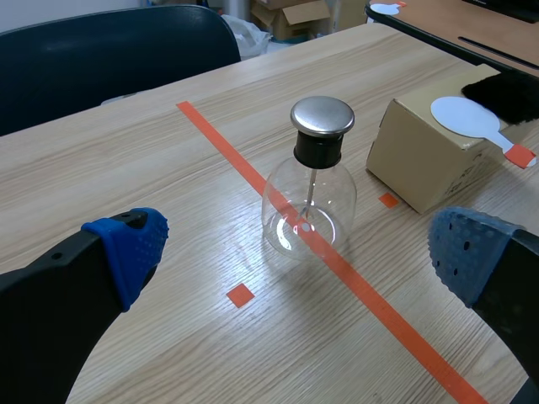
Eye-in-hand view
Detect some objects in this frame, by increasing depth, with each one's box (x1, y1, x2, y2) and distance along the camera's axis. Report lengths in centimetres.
- clear glass pump bottle: [262, 96, 357, 259]; 28.9 cm
- white paper cutout: [430, 97, 514, 154]; 34.7 cm
- brown cardboard box: [366, 65, 536, 213]; 36.0 cm
- black fluffy object: [462, 71, 539, 125]; 36.4 cm
- black chair: [0, 5, 240, 136]; 51.1 cm
- white plastic bag: [222, 15, 270, 60]; 194.4 cm
- brown cardboard box: [251, 0, 330, 40]; 198.6 cm

